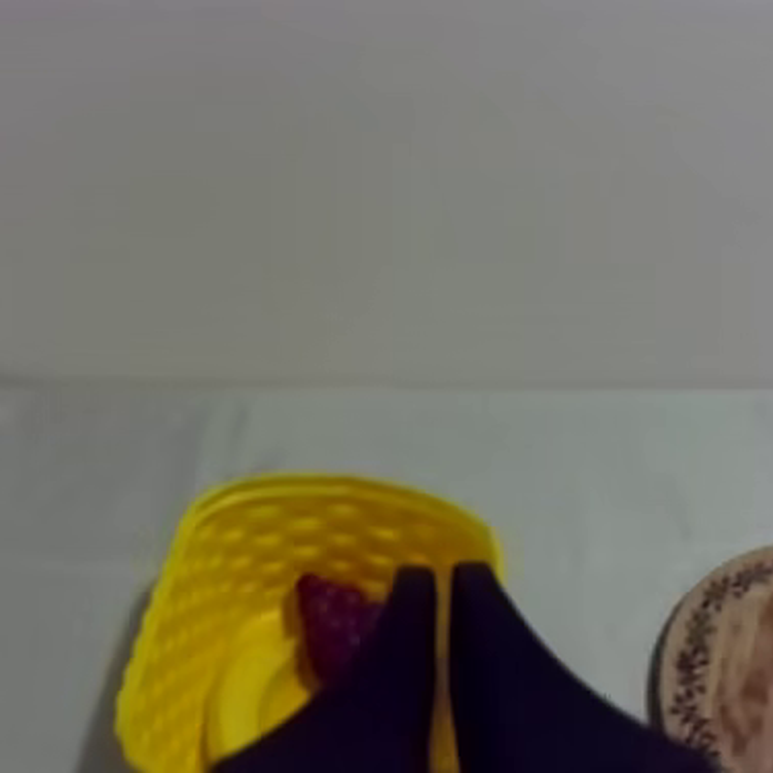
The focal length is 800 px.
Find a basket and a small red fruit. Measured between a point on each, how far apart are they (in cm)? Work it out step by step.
Basket: at (198, 636), depth ≈ 45.6 cm
Small red fruit: at (332, 611), depth ≈ 49.7 cm
Offset across the image ≈ 7.9 cm
Depth offset = 49.7 - 45.6 = 4.1 cm
Straight-line distance = √(offset across the image² + depth offset²) = √(7.9² + 4.1²) = 8.9 cm
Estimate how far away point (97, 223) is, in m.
0.687
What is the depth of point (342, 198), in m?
0.692
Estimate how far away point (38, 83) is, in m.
0.610
